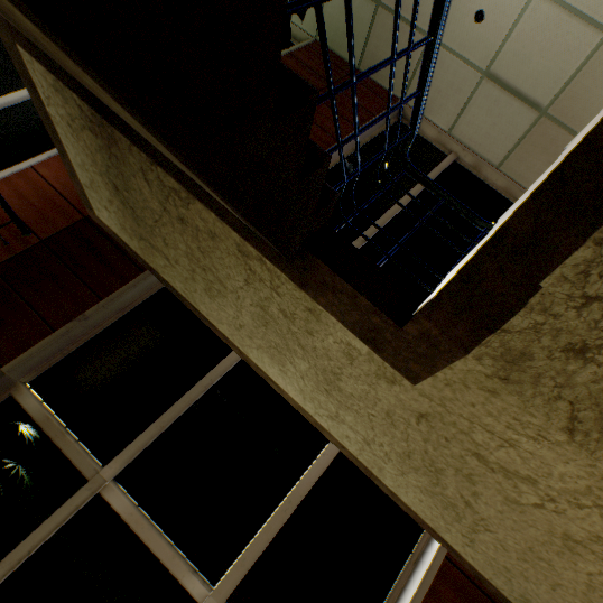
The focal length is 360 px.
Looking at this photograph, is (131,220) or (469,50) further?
(469,50)

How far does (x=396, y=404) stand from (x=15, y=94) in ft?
20.3

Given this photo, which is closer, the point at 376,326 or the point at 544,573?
the point at 376,326

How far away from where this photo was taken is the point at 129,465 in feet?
10.5

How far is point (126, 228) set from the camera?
349cm

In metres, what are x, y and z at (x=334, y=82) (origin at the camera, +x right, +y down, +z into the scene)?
(0.57, -3.71, 6.27)

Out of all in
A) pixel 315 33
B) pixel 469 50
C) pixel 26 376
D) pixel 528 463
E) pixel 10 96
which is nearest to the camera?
pixel 528 463

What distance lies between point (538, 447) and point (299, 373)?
1689 mm

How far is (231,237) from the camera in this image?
2.14 metres

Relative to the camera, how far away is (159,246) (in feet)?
10.3

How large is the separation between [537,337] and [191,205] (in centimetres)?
195

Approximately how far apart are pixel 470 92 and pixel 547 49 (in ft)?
3.47

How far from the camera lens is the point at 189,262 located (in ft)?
9.53

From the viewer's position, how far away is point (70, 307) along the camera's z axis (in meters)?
3.60

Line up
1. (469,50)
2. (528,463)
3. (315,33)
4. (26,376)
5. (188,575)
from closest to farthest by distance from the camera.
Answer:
1. (528,463)
2. (188,575)
3. (26,376)
4. (469,50)
5. (315,33)

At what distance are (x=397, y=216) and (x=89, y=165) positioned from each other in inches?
152

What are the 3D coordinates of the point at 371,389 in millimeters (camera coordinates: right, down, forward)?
(428, 541, 2157)

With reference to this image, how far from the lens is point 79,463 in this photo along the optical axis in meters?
3.12

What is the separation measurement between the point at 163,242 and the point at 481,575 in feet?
12.8

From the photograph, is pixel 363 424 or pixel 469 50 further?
pixel 469 50

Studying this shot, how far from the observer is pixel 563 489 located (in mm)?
1521

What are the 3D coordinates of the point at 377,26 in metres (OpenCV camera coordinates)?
(1.22, -4.39, 5.93)

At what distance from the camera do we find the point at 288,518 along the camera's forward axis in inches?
126
